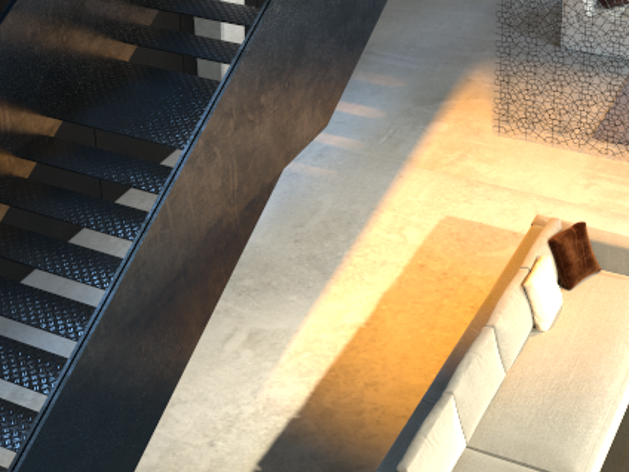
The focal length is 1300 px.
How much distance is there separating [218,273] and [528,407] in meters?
2.23

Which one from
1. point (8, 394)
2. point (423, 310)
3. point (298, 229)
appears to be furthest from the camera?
point (298, 229)

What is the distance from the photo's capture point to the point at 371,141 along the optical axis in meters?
12.3

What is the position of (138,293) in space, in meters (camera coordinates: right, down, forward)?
(-0.94, 0.29, 7.14)

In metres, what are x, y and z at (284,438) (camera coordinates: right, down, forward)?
(-0.21, 1.31, 9.08)

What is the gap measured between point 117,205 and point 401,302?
2706 millimetres

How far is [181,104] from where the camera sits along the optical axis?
897 cm

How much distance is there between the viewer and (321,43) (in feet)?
27.8

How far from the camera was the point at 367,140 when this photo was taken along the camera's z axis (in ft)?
40.6

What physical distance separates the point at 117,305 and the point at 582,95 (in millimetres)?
7273

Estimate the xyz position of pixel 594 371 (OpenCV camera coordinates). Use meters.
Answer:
(1.83, 0.86, 8.94)

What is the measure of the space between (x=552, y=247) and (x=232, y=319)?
8.08 ft

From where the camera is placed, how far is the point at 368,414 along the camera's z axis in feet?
30.4

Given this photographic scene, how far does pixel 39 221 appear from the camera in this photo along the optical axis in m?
10.6

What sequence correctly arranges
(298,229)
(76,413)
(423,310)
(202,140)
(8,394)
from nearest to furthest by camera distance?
(76,413) → (202,140) → (8,394) → (423,310) → (298,229)

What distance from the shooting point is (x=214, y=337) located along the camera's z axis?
32.8ft

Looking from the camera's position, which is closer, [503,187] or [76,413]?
[76,413]

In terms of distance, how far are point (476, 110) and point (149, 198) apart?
3386 millimetres

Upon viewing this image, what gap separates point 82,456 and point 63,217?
74.7 inches

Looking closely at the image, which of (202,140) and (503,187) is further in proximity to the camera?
(503,187)

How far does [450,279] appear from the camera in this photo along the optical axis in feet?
34.5

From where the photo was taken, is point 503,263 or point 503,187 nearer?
point 503,263

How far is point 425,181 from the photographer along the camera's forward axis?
11.7 m
